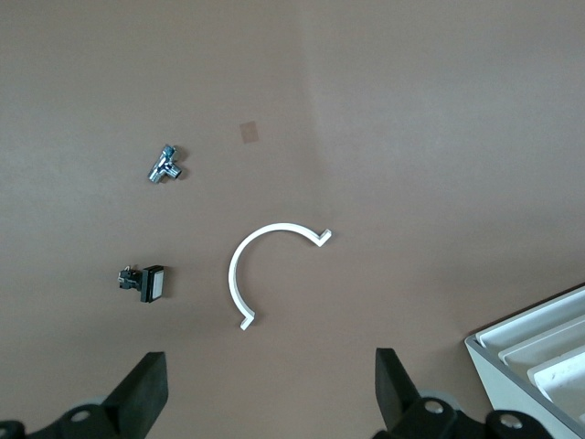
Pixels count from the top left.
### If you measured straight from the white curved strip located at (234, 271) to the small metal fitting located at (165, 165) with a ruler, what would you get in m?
0.186 metres

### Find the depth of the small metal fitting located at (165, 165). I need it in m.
0.516 metres

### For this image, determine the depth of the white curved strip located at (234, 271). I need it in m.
0.534 metres

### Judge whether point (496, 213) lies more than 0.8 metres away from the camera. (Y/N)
N

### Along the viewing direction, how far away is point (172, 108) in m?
0.523 metres

